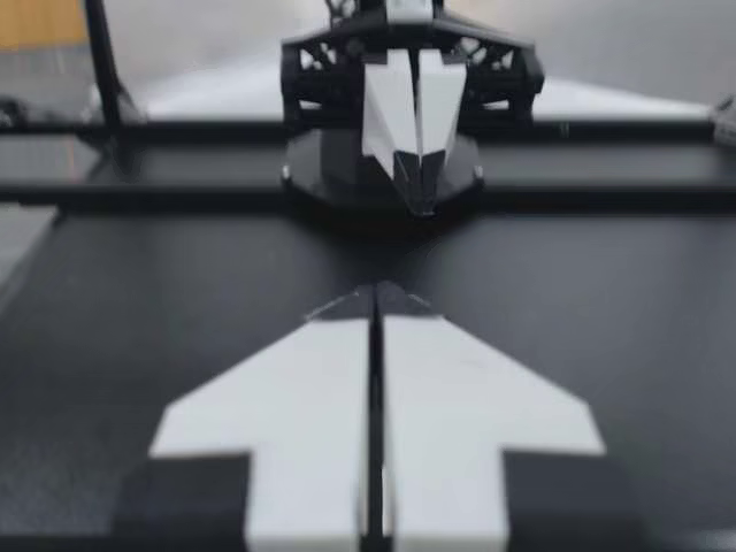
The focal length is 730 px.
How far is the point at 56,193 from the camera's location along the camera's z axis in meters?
0.67

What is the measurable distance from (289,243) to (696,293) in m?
0.32

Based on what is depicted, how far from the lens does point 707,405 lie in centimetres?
44.9

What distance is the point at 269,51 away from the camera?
35.51 inches

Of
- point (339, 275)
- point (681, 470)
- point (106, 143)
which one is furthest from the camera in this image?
point (106, 143)

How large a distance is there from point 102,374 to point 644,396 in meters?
0.35

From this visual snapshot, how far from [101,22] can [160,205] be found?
29.7 cm

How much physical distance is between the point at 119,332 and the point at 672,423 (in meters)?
0.37

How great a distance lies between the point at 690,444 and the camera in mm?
423

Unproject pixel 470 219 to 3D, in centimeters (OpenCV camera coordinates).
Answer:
(9.2, -5.9, 63.7)

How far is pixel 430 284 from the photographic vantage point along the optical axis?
0.56 m

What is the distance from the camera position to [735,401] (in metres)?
0.45

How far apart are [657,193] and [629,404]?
26.6cm

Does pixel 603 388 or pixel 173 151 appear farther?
pixel 173 151

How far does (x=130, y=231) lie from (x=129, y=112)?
284mm

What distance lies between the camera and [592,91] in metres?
0.85

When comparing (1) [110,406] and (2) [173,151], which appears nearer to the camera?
(1) [110,406]

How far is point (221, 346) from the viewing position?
503mm

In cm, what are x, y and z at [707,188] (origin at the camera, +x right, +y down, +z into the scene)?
(30.3, -8.7, 64.6)

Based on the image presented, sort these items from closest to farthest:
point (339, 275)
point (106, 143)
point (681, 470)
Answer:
point (681, 470) < point (339, 275) < point (106, 143)

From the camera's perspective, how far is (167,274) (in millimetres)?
574

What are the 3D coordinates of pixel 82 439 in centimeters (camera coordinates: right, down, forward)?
(-16.7, 9.1, 43.2)

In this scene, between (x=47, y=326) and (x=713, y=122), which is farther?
(x=713, y=122)
